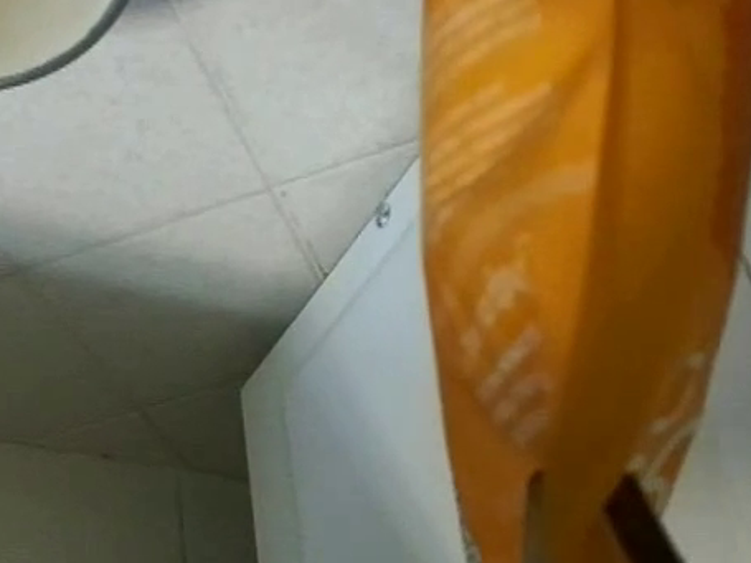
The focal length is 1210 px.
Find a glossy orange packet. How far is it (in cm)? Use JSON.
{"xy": [525, 160], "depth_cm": 14.3}
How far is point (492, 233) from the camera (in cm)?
14.6
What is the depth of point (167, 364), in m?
0.55
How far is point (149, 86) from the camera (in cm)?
42.2
